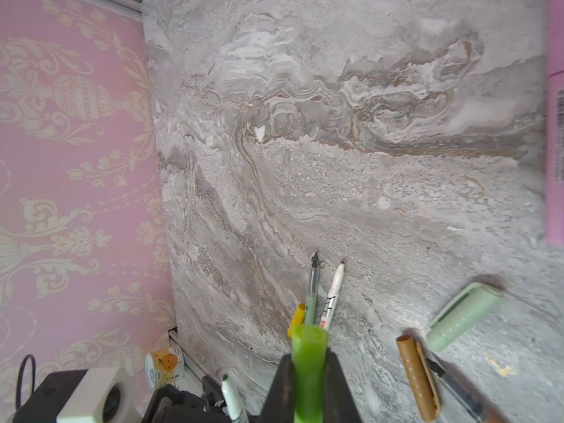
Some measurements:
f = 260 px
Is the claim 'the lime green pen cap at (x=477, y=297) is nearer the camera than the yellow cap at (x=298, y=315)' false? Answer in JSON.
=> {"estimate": "no"}
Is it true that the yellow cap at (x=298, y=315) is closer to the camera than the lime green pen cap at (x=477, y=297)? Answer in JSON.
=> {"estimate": "no"}
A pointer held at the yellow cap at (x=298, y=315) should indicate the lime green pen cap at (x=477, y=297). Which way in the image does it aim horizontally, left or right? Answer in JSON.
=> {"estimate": "right"}
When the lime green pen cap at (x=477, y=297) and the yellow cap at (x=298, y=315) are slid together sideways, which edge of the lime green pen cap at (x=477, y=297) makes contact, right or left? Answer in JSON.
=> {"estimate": "left"}
